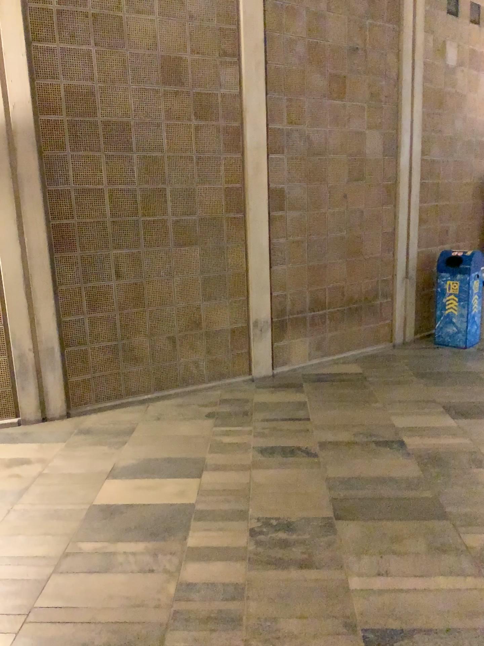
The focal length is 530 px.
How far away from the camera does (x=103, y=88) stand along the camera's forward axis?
4.10 meters

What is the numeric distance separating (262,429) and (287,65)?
10.6 ft

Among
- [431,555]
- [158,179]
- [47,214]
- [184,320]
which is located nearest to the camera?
[431,555]

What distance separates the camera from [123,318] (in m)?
4.49

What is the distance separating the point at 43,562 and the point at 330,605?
1357 mm

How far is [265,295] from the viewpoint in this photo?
498cm

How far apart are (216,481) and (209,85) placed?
317 cm

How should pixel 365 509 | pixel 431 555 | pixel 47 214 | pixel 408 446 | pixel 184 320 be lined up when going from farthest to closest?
1. pixel 184 320
2. pixel 47 214
3. pixel 408 446
4. pixel 365 509
5. pixel 431 555

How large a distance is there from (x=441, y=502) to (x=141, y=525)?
163cm

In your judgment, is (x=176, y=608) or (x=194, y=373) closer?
(x=176, y=608)

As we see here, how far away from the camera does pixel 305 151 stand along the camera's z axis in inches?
197

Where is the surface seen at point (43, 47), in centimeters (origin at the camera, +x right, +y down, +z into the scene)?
(-143, -194, 387)

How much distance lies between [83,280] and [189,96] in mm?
1740

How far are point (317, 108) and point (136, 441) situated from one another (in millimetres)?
3388

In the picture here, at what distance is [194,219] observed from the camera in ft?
15.1

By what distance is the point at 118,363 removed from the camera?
4547mm

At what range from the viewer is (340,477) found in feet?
10.6

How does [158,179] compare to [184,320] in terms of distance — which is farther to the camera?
[184,320]

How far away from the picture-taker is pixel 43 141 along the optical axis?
3975mm

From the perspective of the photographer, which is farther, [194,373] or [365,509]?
[194,373]

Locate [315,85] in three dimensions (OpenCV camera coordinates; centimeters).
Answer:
(69, -213, 495)

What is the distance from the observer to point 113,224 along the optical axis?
4.32m

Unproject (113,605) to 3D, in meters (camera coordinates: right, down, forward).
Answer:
(-0.54, 1.23, 2.26)
